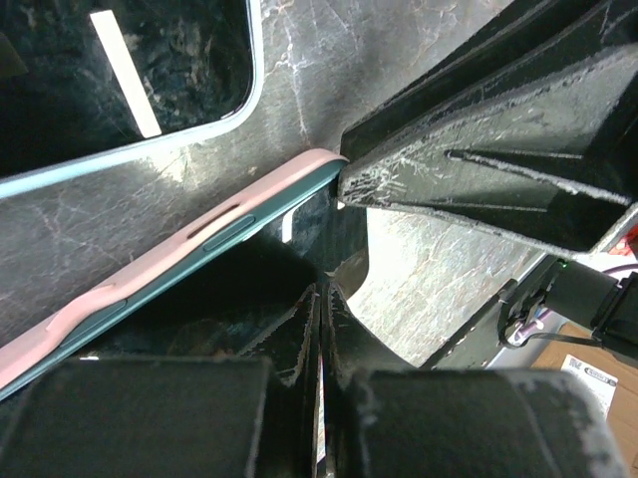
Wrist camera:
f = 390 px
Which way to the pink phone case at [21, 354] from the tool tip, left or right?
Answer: left
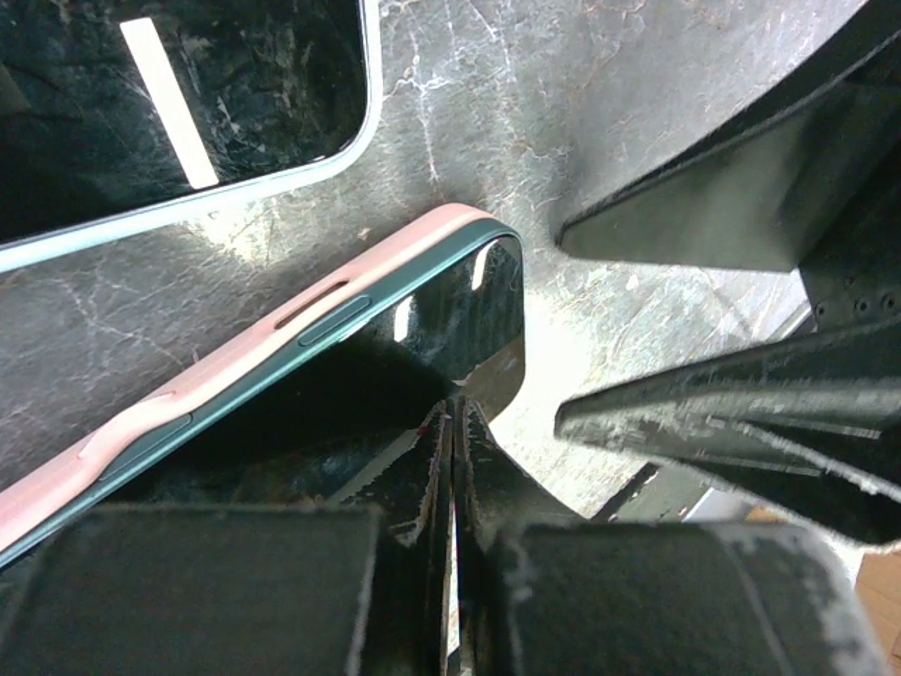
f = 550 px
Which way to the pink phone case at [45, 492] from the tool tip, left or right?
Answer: left
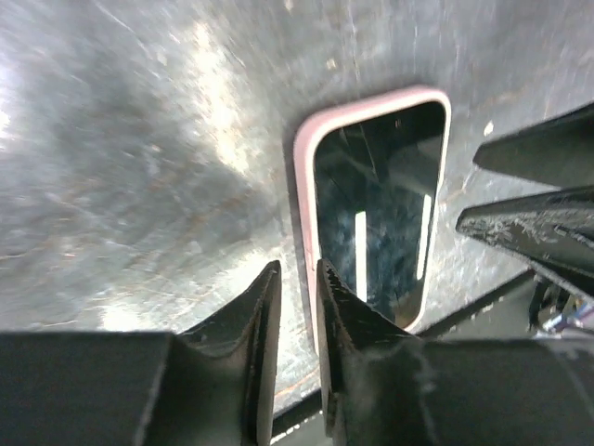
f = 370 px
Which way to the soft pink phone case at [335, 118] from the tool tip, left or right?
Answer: right
